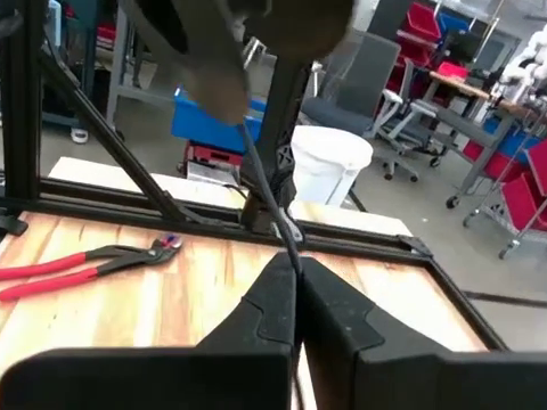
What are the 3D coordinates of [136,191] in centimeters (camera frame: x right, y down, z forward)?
(-23.3, -2.2, 61.8)

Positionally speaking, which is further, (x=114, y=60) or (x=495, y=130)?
(x=495, y=130)

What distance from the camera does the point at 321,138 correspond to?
5.997 feet

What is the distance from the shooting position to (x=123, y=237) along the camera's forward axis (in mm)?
542

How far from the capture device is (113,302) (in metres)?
0.440

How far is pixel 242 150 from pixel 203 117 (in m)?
0.272

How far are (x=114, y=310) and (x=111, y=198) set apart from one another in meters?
0.223

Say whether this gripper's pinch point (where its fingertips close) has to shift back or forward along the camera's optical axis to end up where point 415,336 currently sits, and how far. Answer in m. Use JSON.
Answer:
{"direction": "back", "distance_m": 0.047}

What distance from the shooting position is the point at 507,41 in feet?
14.720

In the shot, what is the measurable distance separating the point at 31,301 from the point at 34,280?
1.25 inches

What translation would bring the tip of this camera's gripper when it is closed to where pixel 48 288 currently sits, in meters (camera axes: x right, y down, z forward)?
(-0.270, 0.079, 0.310)

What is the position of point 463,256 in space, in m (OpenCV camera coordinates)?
(1.335, 0.365, 2.624)

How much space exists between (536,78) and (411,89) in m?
1.203

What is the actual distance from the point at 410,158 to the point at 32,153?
421.5 centimetres

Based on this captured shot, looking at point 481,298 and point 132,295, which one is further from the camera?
point 481,298

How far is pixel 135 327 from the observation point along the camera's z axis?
0.419 m

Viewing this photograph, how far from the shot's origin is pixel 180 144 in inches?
103.38

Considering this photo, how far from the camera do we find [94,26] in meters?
1.956

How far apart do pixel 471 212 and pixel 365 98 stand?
4.467 feet

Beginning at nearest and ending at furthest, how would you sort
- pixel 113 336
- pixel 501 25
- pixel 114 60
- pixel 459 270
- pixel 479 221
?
pixel 113 336 < pixel 114 60 < pixel 459 270 < pixel 479 221 < pixel 501 25

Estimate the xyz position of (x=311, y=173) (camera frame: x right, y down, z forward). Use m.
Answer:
(0.182, -0.151, 1.787)

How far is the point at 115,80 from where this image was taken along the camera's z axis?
2.157m

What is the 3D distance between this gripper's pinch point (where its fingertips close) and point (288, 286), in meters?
0.028

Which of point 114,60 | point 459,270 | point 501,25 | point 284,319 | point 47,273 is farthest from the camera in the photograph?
point 501,25

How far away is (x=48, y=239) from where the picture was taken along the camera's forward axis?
0.490 meters

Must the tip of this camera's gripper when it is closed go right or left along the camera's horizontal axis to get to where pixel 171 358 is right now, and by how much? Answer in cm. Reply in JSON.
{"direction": "left", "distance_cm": 1.7}
